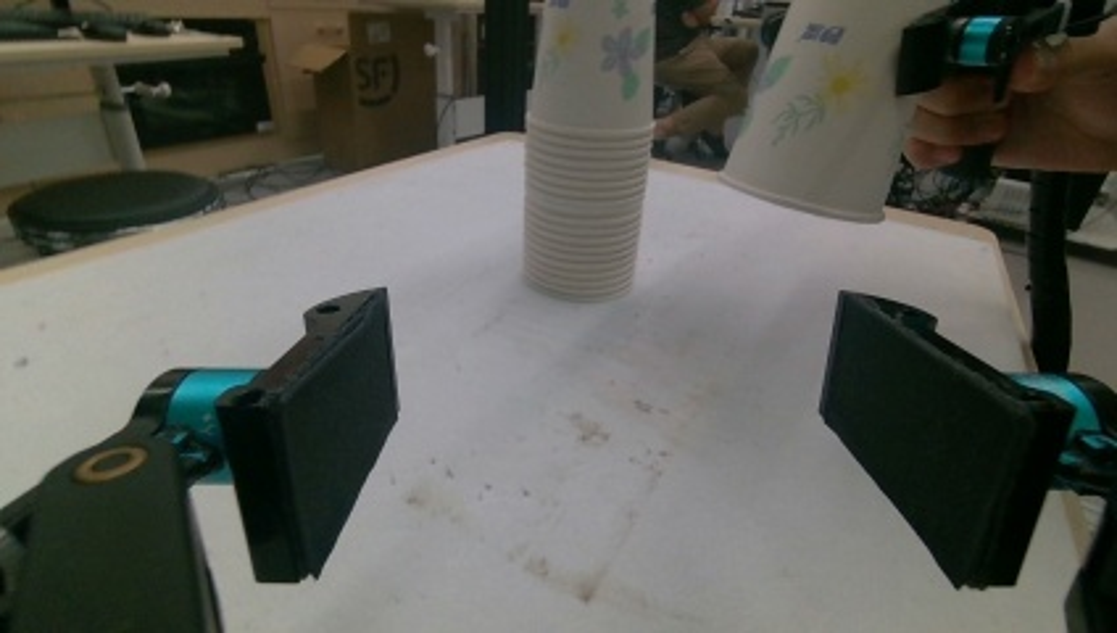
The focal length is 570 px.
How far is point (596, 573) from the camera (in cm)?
17.8
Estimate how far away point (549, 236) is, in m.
0.33
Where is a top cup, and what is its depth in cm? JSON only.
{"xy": [591, 88], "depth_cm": 28.6}
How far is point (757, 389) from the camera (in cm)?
27.4
